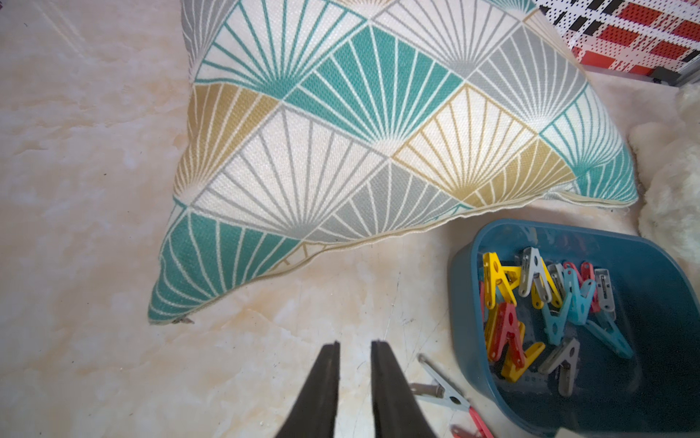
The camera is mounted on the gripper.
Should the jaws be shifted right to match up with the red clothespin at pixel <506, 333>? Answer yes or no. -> yes
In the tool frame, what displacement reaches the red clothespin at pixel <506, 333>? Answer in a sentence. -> Measured from the fingertips in the end effector's frame, the red clothespin at pixel <506, 333> lies 6.2 inches right, 4.9 inches down and 4.3 inches forward.
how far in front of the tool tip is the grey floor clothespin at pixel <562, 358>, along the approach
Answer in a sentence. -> The forward offset of the grey floor clothespin at pixel <562, 358> from the gripper's fingertips along the approach axis is 4.2 inches.
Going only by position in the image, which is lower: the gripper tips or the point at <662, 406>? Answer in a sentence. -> The point at <662, 406> is lower in the image.
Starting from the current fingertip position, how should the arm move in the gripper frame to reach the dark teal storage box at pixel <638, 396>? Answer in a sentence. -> The gripper-frame move from the fingertips to the dark teal storage box is 12.1 inches right, 7.6 inches down and 3.6 inches forward.
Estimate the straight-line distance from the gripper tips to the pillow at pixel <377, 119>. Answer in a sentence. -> Right now, the pillow is 4.9 inches from the gripper tips.
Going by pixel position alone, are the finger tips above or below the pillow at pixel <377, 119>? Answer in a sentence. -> In the shot, the finger tips are below the pillow at pixel <377, 119>.
